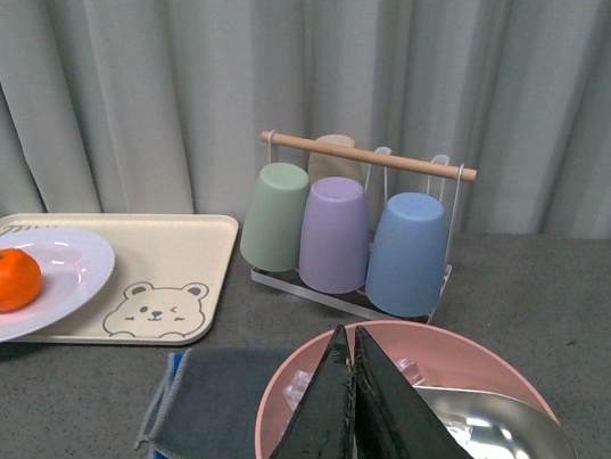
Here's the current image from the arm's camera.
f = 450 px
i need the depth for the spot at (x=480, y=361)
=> 0.348m
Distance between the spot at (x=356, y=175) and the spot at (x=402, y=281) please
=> 0.157m
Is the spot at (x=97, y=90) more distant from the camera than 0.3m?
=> yep
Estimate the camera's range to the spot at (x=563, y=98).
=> 0.590m
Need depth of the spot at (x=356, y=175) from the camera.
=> 0.539m
